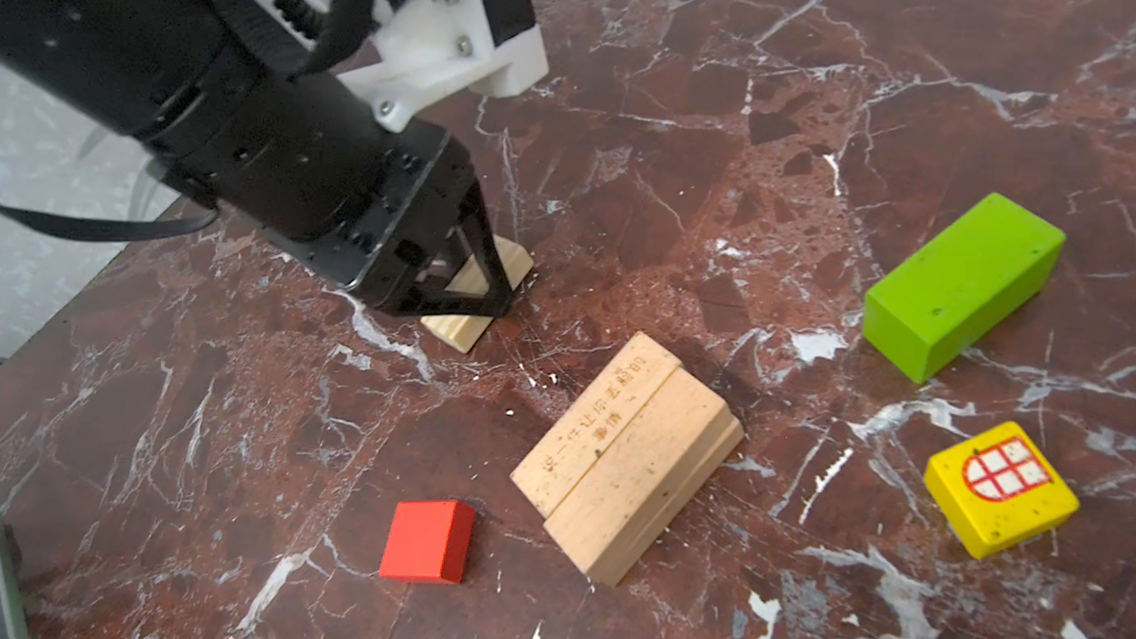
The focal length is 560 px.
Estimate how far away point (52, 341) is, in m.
0.445
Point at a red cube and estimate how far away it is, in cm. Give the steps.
Location: (428, 537)
Endpoints: (389, 533), (467, 548)
Size in the image = √((467 - 389)² + (548 - 533)²) = 79 px
Real size ≈ 3.4 cm
Distance = focal length × real size / size in the image = 560 × 3.4 / 79 = 24.1 cm
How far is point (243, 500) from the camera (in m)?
0.295
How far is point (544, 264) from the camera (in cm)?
30.6
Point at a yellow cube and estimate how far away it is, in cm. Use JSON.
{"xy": [1003, 496], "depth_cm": 16.8}
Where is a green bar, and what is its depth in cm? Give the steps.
Location: (981, 267)
Endpoints: (930, 241), (995, 324)
Size in the image = √((995 - 930)² + (324 - 241)²) = 105 px
Real size ≈ 3.6 cm
Distance = focal length × real size / size in the image = 560 × 3.6 / 105 = 19.2 cm
